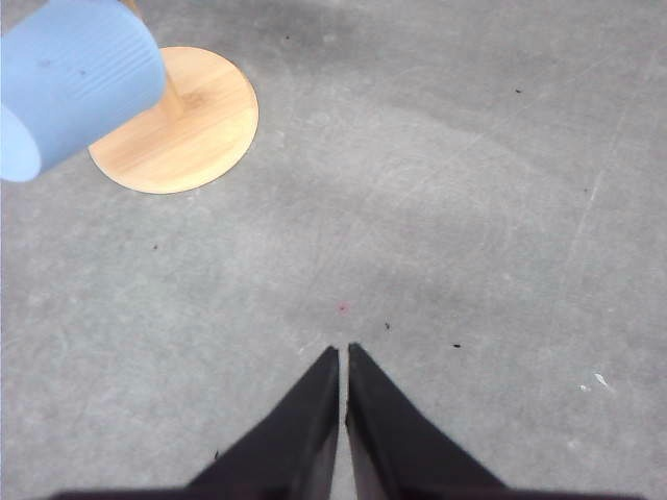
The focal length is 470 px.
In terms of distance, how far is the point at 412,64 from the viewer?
45.1cm

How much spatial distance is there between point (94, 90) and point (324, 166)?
0.626ft

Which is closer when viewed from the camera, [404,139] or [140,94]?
[140,94]

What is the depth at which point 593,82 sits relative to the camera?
442 millimetres

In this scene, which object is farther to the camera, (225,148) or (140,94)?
(225,148)

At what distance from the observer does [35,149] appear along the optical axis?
0.245 meters

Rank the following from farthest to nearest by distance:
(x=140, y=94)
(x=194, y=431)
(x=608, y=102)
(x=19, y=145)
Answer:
1. (x=608, y=102)
2. (x=194, y=431)
3. (x=140, y=94)
4. (x=19, y=145)

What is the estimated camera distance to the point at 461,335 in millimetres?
355

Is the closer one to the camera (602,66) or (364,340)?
(364,340)

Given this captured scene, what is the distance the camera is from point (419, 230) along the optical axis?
1.268 feet

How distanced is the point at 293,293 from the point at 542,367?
0.633 feet

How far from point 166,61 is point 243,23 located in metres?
0.090

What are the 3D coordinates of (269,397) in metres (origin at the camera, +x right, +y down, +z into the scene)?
(-0.053, 0.107, 0.339)

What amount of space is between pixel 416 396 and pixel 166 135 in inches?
11.68

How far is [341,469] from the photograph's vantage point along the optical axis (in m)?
0.322

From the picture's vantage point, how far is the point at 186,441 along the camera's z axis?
1.078 ft

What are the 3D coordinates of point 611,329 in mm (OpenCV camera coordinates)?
(202, 61, 356)

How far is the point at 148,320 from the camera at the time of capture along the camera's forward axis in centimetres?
36.0

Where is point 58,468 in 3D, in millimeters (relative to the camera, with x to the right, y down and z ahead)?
(-194, 150, 322)

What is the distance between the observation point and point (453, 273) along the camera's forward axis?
0.373 metres

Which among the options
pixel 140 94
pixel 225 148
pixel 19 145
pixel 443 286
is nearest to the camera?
pixel 19 145

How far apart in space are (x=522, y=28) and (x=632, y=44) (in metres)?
0.106
